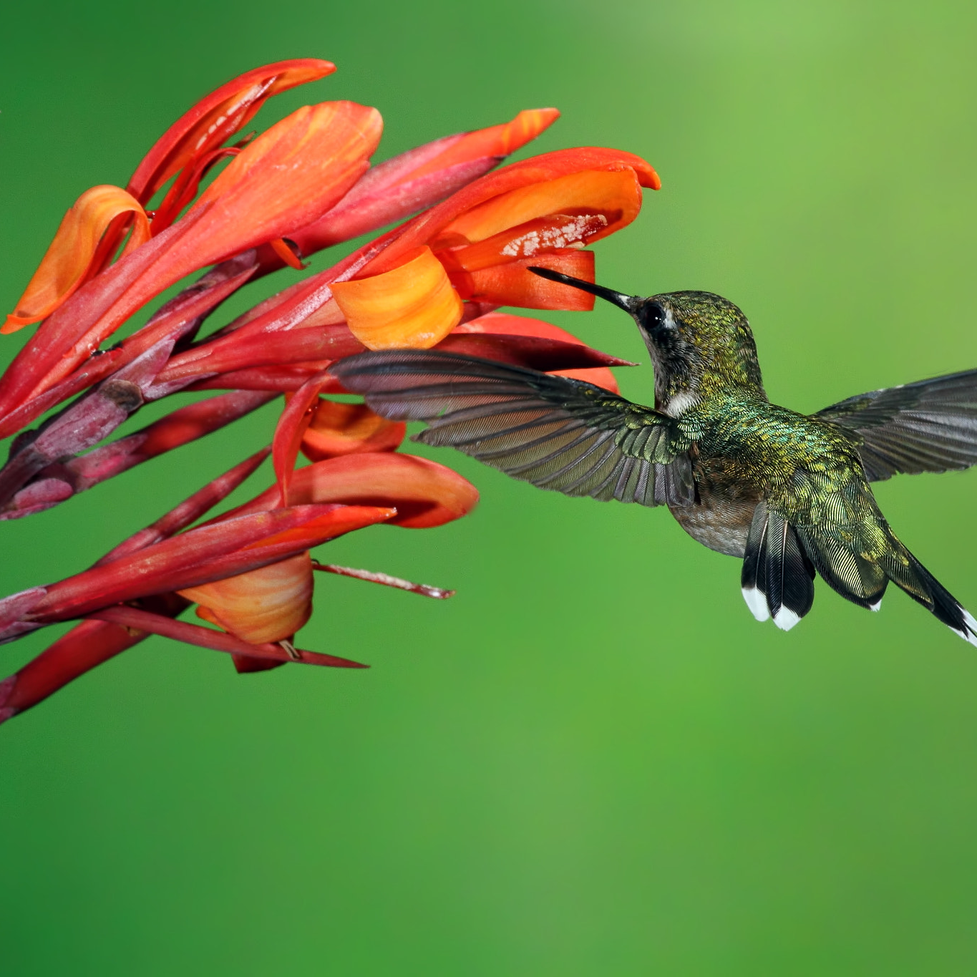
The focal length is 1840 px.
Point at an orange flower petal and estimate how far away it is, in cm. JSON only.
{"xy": [231, 218], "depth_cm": 20.7}
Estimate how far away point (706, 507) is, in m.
0.243
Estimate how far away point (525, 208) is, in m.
0.202
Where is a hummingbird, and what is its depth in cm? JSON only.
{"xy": [734, 443], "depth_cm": 24.0}
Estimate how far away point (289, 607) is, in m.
0.209
